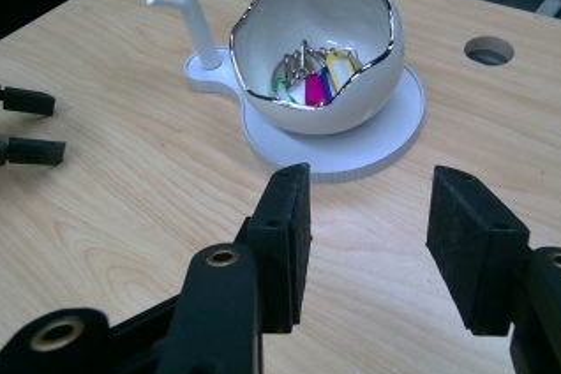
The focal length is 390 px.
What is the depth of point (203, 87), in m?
0.40
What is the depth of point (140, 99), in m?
0.40
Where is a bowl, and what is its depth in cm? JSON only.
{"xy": [318, 29], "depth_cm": 35.4}
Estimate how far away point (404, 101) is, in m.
0.35
